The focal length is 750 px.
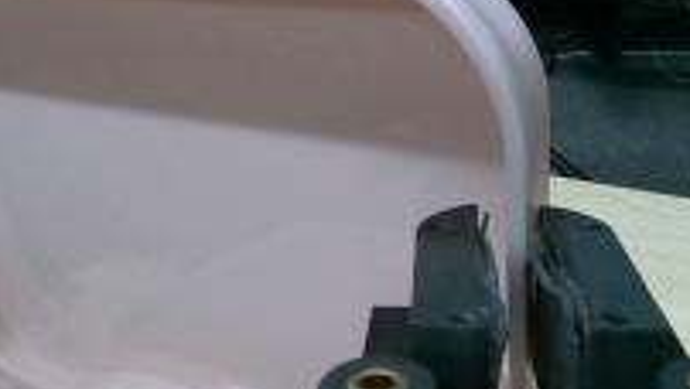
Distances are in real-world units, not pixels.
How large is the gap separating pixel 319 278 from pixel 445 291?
94mm

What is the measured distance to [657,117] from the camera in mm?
1654

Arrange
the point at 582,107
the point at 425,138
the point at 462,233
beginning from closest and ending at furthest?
the point at 462,233
the point at 425,138
the point at 582,107

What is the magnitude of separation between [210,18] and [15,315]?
5.37 inches

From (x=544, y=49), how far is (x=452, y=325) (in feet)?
6.705

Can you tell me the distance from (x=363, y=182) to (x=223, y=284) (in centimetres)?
6.0

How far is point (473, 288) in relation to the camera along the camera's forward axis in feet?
0.262

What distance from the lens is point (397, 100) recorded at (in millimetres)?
129

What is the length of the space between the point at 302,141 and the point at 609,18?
1540mm

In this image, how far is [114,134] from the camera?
190 millimetres

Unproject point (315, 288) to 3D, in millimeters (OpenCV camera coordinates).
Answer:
(-6, 22, 174)

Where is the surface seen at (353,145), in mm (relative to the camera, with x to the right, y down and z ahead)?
(2, -9, 145)

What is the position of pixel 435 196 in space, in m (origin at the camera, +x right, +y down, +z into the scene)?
(0.017, 0.000, 0.135)

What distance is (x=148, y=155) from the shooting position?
18.6cm

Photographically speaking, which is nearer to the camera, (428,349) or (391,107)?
(428,349)

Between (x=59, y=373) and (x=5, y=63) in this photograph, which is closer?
(x=5, y=63)

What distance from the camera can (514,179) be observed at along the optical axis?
0.302ft

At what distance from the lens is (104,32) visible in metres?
0.177

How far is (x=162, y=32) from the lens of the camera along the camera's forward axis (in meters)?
0.167

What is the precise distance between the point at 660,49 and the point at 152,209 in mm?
1971

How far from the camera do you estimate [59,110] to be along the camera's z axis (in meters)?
0.197

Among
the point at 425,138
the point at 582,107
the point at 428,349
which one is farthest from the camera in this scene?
the point at 582,107

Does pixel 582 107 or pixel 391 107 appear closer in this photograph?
pixel 391 107
